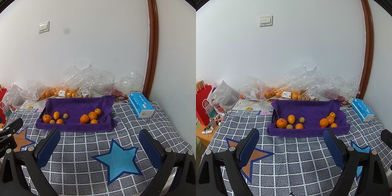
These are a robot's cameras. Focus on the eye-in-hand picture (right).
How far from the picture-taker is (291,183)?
0.171m

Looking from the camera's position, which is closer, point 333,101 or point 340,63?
point 333,101

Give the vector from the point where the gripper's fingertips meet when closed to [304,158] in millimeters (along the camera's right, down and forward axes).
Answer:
(40, 148, 120)

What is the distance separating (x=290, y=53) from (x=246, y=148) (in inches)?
23.29

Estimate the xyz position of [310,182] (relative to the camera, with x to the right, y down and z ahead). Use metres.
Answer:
(0.049, 0.233, 0.177)

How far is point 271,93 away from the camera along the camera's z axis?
1.954 ft

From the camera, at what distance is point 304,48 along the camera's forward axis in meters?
0.543

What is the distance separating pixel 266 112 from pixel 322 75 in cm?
44.9

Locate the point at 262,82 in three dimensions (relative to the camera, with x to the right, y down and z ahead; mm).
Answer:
(-180, -93, 516)

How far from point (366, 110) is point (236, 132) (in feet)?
2.173

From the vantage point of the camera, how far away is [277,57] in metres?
0.561

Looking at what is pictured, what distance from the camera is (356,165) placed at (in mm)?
45

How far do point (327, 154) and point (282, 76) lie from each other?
0.535m

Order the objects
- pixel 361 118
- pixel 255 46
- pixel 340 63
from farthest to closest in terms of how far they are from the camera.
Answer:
pixel 340 63 > pixel 255 46 > pixel 361 118

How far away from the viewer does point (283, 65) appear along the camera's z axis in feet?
1.931

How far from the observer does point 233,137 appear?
28.4 centimetres

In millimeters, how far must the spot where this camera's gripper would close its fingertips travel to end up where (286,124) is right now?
235

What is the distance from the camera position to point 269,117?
41.3cm

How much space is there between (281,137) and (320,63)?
0.526m

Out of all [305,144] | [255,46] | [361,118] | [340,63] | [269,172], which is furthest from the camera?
[340,63]

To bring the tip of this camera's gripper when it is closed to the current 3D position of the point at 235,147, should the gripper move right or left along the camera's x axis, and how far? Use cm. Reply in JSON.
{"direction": "left", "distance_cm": 5.0}

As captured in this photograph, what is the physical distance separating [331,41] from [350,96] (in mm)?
430

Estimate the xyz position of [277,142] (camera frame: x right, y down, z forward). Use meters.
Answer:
(-0.060, 0.159, 0.305)

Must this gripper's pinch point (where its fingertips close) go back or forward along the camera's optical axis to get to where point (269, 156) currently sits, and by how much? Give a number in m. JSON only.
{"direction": "forward", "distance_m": 0.117}

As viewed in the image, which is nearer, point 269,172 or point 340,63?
point 269,172

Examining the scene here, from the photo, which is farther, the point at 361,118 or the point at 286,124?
the point at 361,118

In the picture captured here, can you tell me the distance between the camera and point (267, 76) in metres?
0.614
